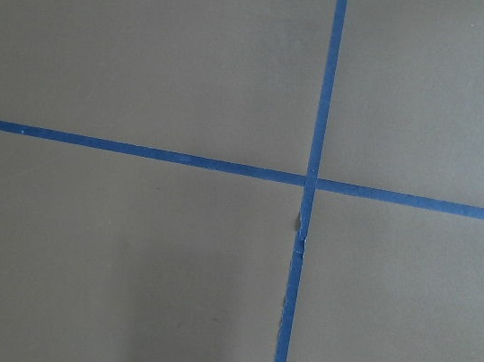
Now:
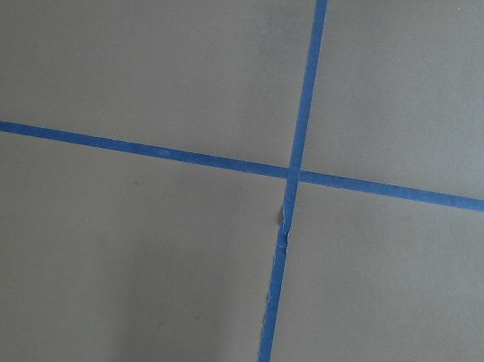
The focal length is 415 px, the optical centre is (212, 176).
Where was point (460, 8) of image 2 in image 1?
[473, 24]
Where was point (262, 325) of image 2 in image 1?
[279, 328]
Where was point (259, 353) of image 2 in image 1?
[275, 355]
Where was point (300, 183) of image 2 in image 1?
[317, 190]
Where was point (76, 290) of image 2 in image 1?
[98, 291]
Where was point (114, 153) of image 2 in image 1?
[137, 159]
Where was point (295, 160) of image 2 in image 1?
[312, 168]
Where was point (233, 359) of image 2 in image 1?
[250, 361]
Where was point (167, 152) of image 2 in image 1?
[188, 159]
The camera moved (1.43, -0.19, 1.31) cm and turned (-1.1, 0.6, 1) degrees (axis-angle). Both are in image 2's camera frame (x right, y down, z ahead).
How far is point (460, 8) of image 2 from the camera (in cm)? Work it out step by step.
Same point in image 1: (473, 24)
Lens distortion: small
With the camera's turn undone = (473, 24) rotated by (1.1, -0.6, -1) degrees = (466, 11)
Shift in x = 466 - 460 = 6 px, too small to triangulate
Estimated depth: about 38.9 cm
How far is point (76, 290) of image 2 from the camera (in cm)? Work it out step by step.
Same point in image 1: (98, 291)
Lens distortion: small
With the camera's turn undone = (98, 291) rotated by (1.1, -0.6, -1) degrees = (96, 285)
Shift in x = 96 - 76 = 20 px
Pixels from centre = 96 - 212 = -116 px
Depth = (focal length * move right - pixels from centre * move ahead) / shift = (415 * 1.43 - (-116) * 1.31) / 20 = (593.45 - (-151.96)) / 20 = 745.41 / 20 = 37.3 cm
